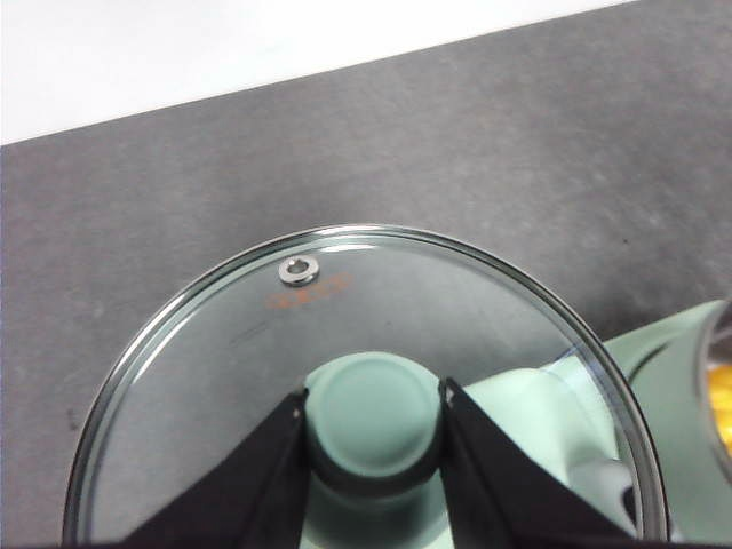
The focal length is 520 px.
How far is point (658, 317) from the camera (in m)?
0.421
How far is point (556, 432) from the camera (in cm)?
15.4
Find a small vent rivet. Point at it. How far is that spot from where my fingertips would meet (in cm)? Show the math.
Where the fingertips would meet: at (378, 399), depth ≈ 12.3 cm
Small vent rivet: at (299, 271), depth ≈ 16.5 cm
Ahead = object depth − fingertip depth = 16.5 − 12.3 = 4.2 cm
Right of the fingertips ≈ -2.5 cm
Down from the fingertips ≈ -3.1 cm
Straight-line distance = √(ahead² + right² + down²) = √(4.2² + (-2.5)² + (-3.1)²) = 5.8 cm
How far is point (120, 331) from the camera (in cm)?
39.2
